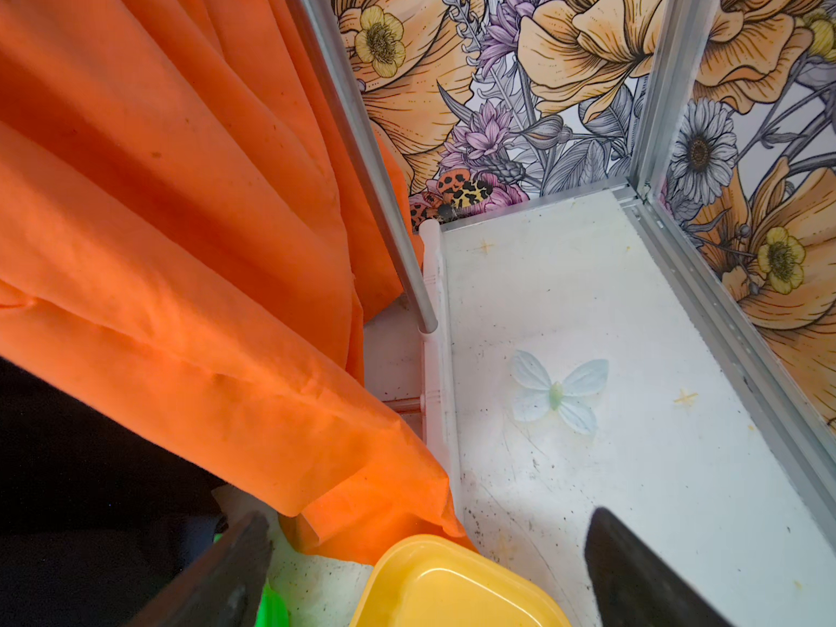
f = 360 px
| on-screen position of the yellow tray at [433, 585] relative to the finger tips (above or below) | Below. |
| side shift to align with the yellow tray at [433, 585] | 0.5 cm to the right. |
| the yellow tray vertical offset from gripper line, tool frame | 25.6 cm down. |
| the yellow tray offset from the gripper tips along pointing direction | 12.8 cm. |
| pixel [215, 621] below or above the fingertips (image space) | Below. |
